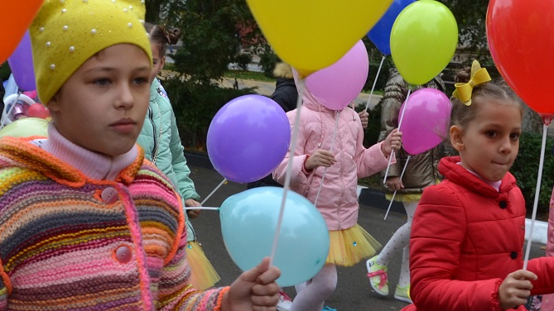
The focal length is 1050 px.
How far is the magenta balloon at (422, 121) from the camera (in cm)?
580.9
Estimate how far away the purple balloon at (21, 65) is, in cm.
468.4
